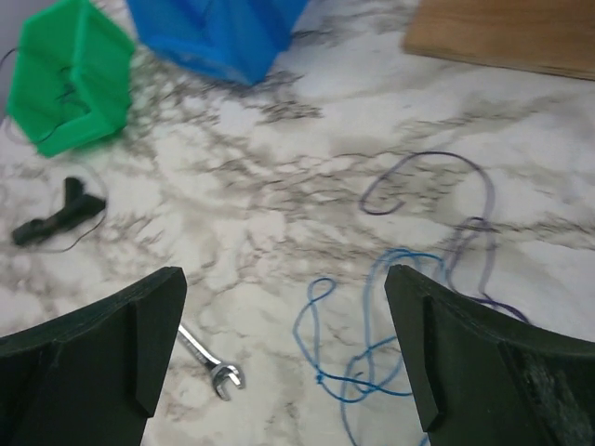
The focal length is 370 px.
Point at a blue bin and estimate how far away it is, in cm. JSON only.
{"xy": [221, 39], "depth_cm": 32.6}
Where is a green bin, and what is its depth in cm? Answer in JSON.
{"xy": [69, 99], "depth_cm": 49.4}
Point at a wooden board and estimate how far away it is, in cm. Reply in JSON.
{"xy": [544, 36], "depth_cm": 28.1}
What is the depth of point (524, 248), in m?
0.259
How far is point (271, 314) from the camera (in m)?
0.320
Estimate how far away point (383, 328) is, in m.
0.281
